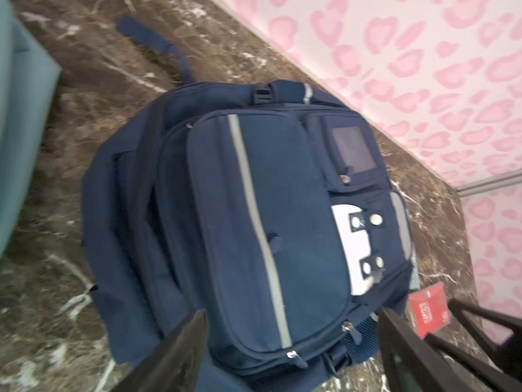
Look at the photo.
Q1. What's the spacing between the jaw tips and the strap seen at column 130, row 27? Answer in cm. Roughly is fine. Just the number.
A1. 37

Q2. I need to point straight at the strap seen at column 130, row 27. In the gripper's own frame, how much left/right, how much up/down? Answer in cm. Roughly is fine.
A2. left 20, up 14

